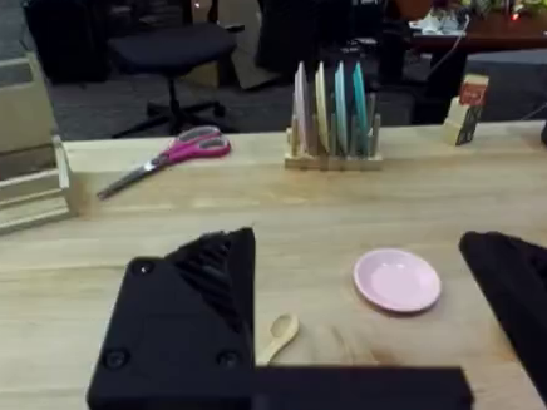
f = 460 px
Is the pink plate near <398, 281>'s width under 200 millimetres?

yes

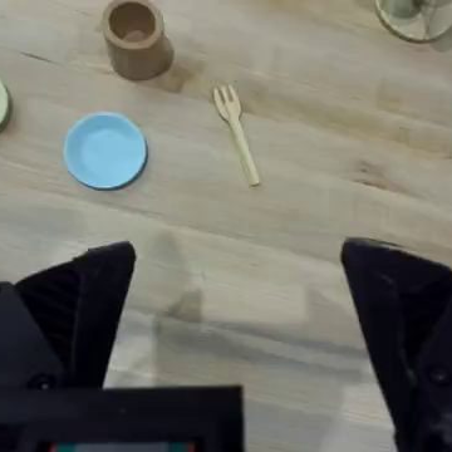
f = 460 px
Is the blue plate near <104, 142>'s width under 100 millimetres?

yes

